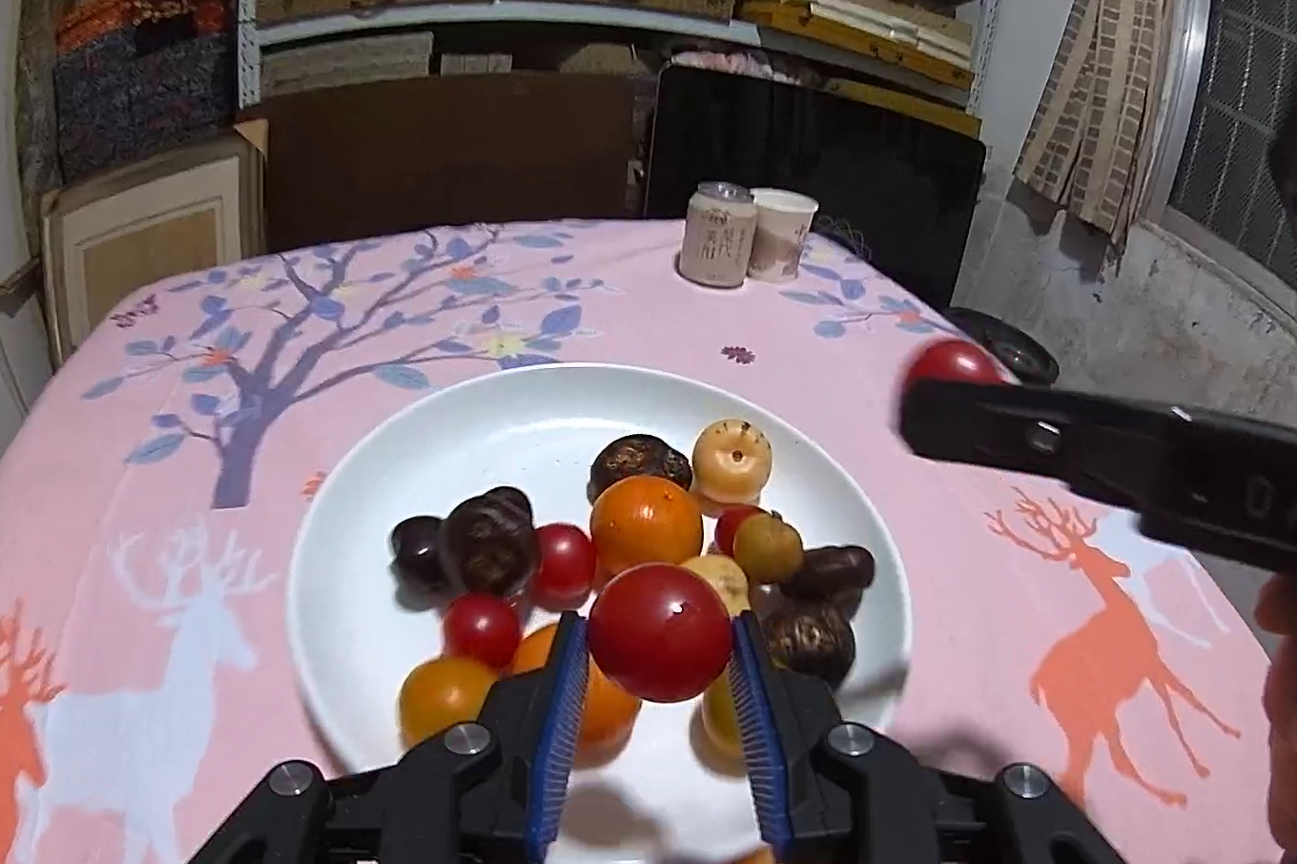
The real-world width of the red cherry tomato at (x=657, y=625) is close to 0.029 meters.
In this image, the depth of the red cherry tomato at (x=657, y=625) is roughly 0.110 meters.
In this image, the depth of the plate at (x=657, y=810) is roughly 0.179 meters.
